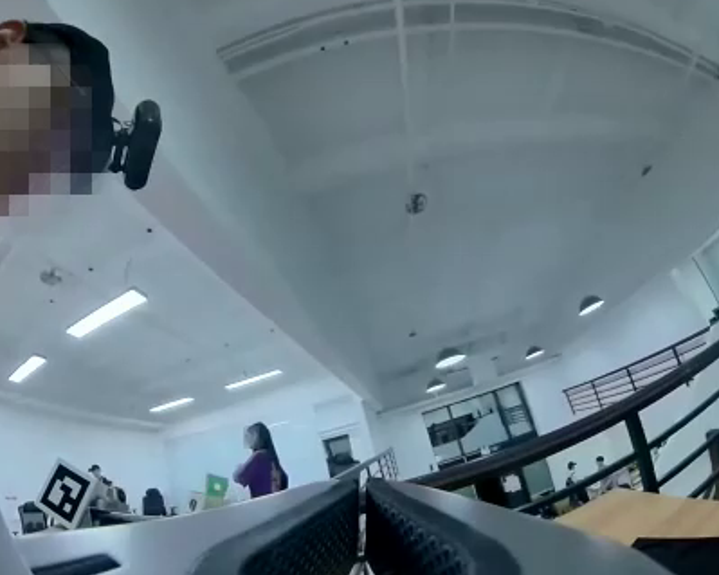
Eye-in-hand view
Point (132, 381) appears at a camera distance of 480.2 centimetres.
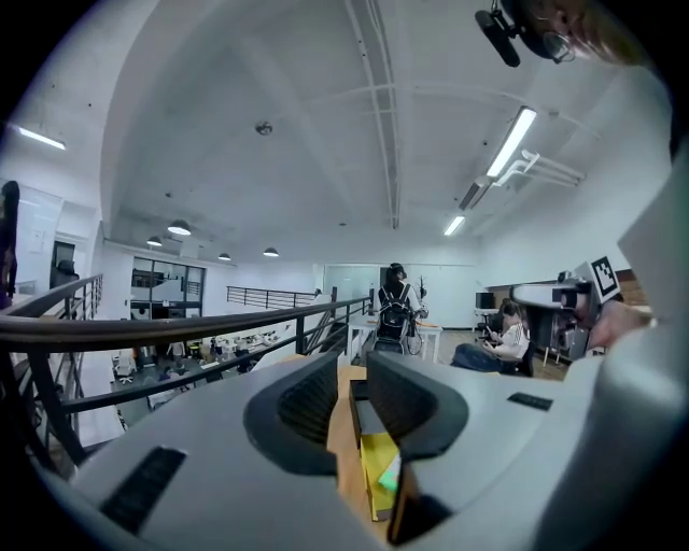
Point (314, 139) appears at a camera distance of 218.8 centimetres.
